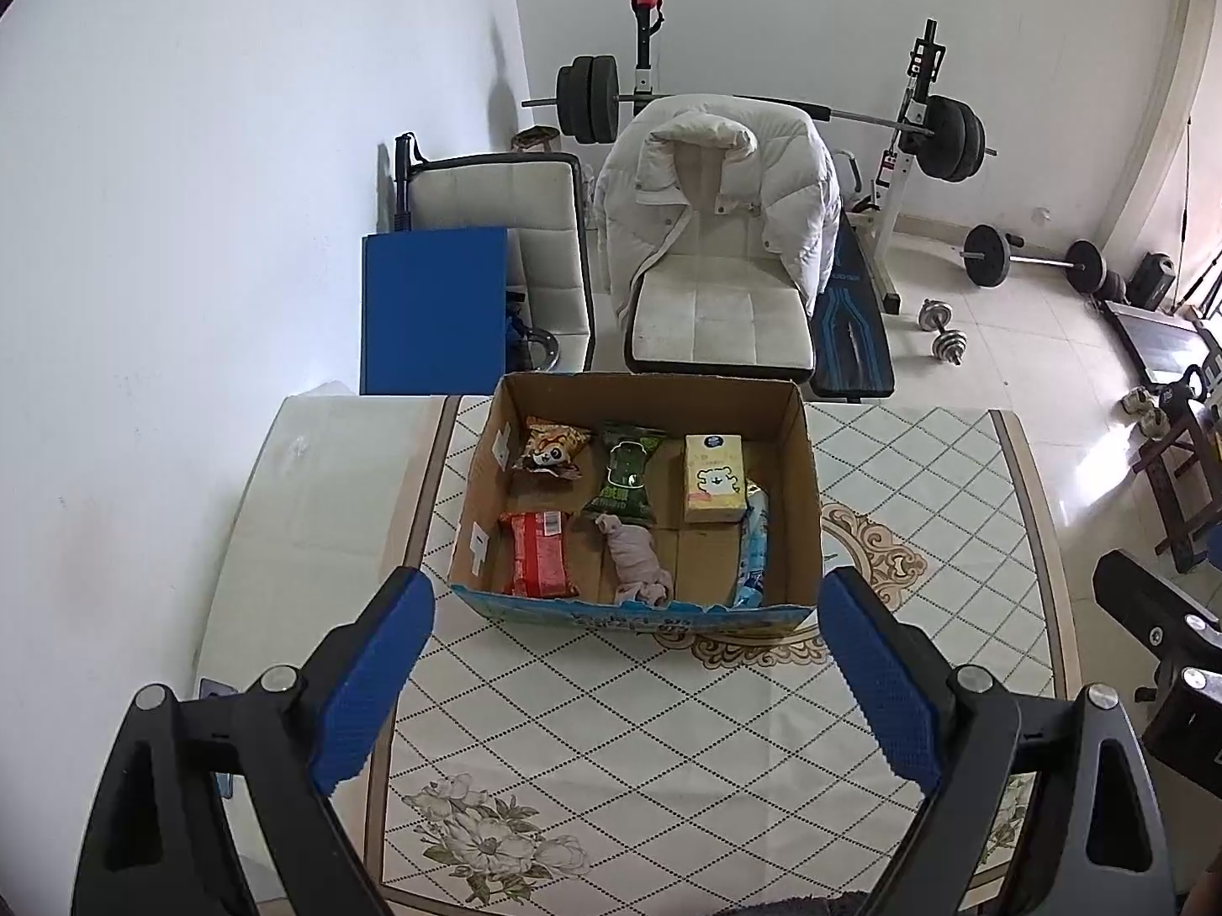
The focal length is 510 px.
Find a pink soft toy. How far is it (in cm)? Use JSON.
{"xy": [638, 558], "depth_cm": 50.6}
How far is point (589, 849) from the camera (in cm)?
37.3
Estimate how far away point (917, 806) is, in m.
0.36
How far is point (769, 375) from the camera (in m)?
1.11
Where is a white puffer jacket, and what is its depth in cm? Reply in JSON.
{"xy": [796, 182], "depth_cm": 108.3}
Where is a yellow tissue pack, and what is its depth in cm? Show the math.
Location: (712, 480)
Opposite edges: (714, 435), (715, 522)
Apparent size = sqrt((715 - 714)**2 + (522 - 435)**2) = 87 px
True size ~ 9.9 cm
Depth = focal length * true size / apparent size = 510 * 9.9 / 87 = 58.0 cm
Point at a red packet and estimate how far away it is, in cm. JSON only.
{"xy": [540, 552], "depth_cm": 52.4}
